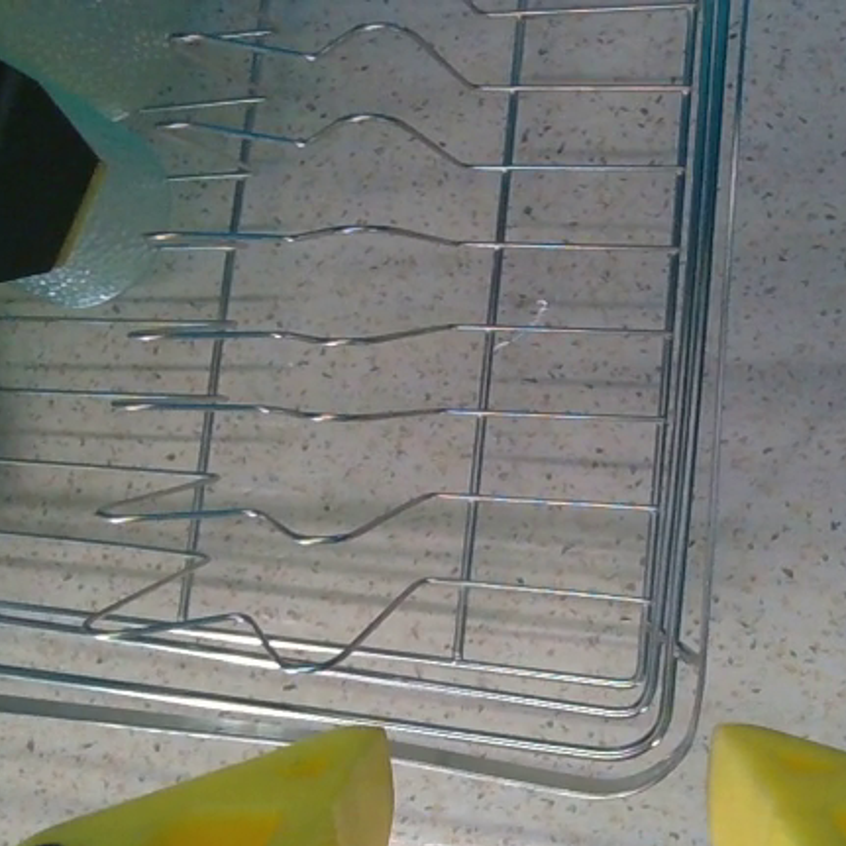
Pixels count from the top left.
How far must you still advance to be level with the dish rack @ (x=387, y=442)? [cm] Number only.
21
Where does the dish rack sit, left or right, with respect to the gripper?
left
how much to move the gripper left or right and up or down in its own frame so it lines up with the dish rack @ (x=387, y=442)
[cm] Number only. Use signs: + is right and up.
-6, -5
